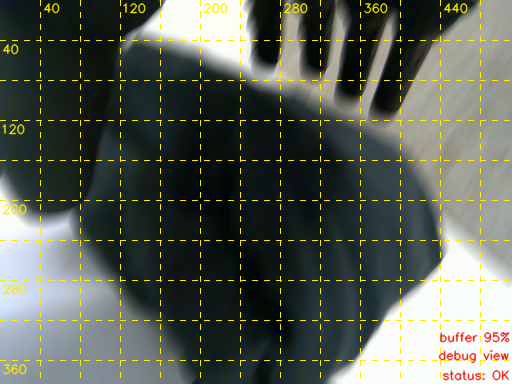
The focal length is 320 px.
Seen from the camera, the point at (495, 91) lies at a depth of 57 cm.
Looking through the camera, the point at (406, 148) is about 67 cm away.
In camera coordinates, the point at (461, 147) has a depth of 60 cm.
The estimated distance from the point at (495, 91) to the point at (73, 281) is 71 cm.
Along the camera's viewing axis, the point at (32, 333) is 21 cm out.
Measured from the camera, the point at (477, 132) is 59 cm away.
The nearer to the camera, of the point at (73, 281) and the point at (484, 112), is the point at (73, 281).
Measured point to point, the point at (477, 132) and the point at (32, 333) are 71 cm apart.
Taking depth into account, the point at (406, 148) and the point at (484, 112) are 15 cm apart.
